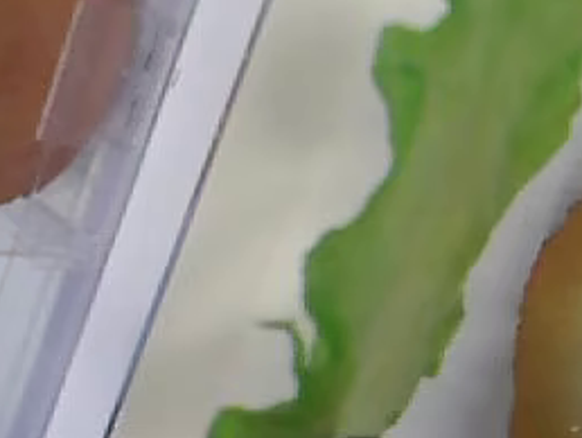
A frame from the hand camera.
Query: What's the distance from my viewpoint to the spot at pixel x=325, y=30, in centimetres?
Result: 24.7
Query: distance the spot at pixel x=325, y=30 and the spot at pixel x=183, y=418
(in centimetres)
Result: 10.2
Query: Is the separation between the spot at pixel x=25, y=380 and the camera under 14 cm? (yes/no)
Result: no
